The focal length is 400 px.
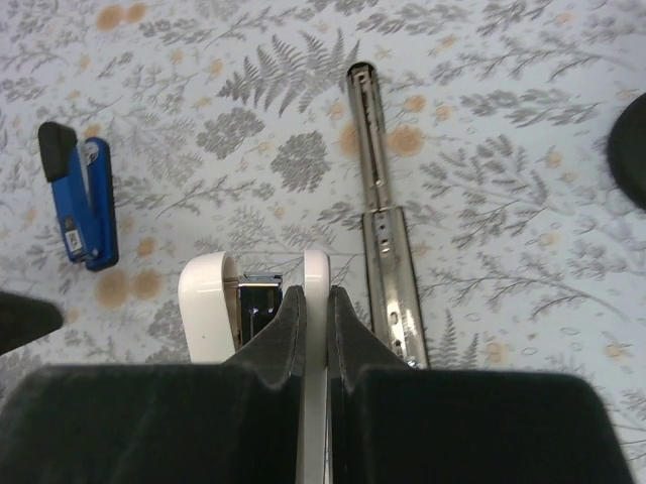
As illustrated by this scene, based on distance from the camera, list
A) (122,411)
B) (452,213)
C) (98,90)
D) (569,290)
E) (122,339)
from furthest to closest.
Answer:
(98,90)
(122,339)
(452,213)
(569,290)
(122,411)

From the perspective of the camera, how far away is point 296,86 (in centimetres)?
39.9

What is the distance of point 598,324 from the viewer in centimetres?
28.1

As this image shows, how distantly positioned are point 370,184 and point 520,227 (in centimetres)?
12.3

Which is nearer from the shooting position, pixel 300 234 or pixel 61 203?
pixel 300 234

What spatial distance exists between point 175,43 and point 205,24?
4.2cm

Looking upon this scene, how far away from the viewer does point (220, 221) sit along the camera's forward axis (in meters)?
0.384

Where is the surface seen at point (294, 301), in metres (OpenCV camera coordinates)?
(-0.009, 0.017, 0.125)

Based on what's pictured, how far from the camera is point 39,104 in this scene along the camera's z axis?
0.496 meters

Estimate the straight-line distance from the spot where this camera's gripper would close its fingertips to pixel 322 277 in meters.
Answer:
0.020

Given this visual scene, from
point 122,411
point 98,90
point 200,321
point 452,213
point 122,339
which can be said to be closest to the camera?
point 122,411

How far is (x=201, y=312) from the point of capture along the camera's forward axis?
5.11 inches

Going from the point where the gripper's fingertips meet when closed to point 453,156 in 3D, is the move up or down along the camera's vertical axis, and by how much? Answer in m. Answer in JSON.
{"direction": "up", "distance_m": 0.096}

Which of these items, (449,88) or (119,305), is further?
(119,305)

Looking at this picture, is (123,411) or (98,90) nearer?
(123,411)

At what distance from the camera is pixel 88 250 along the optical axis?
0.378m

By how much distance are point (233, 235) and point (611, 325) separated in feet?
1.026

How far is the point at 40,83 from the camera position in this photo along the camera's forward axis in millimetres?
505

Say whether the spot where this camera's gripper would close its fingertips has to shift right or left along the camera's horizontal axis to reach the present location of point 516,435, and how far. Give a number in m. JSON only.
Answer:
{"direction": "right", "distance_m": 0.016}

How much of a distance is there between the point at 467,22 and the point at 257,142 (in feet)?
0.748

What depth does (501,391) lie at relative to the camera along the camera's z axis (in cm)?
3.3

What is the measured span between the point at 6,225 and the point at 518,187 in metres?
0.548

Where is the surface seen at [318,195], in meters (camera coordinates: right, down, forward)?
(-0.005, -0.047, 0.363)

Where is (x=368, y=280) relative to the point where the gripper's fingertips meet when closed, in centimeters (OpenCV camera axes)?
(3.9, 0.9, 17.9)

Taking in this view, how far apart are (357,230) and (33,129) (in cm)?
43.5

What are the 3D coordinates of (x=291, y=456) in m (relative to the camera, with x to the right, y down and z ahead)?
(-0.005, 0.034, 0.064)

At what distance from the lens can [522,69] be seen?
34.2 cm
